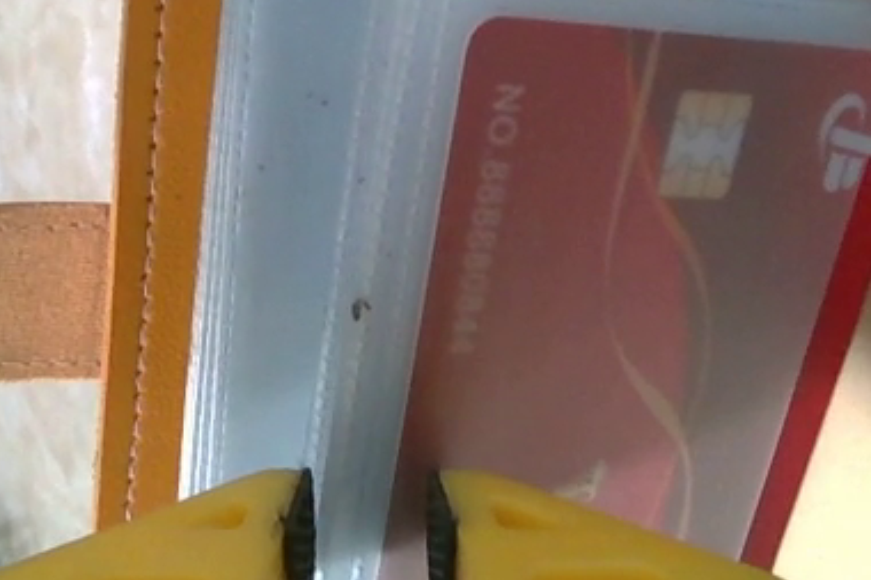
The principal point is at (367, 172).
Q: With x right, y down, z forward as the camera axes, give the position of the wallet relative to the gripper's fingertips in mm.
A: -6, -52, -4
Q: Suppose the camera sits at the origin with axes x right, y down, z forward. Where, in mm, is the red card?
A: 30, 3, 90
